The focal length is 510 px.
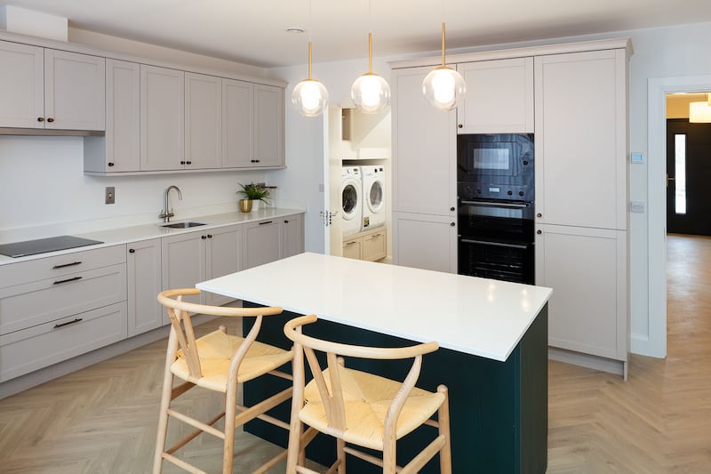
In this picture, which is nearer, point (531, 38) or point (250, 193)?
point (531, 38)

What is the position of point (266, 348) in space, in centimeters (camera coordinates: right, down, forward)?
(-40, 49, 227)

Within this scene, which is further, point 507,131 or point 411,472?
point 507,131

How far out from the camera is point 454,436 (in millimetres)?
2070

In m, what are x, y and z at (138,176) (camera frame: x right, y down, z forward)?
(-1.88, -0.52, 4.44)

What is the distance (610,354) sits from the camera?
3.56m

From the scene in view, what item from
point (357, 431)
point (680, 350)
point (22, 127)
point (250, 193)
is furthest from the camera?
point (250, 193)

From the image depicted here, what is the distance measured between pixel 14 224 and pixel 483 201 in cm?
344

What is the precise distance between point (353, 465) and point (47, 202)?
3.01 m

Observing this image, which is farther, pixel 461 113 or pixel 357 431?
pixel 461 113

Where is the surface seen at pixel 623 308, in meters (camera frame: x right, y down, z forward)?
(1.84, 0.49, 3.52)

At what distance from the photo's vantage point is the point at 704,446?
266 cm

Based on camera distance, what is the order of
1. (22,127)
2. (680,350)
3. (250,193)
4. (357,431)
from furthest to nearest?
(250,193), (680,350), (22,127), (357,431)

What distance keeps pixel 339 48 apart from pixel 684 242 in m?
7.28

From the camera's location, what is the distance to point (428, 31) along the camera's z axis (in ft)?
12.9

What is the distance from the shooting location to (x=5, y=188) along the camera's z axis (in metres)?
3.56

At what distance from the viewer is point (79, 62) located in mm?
3594

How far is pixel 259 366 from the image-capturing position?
2.06 metres

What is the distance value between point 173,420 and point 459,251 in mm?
2419

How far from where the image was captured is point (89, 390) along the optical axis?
3324 millimetres

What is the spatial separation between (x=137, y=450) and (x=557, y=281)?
2937 millimetres

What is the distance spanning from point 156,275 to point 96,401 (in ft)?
3.74

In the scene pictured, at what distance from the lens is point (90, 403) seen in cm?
315
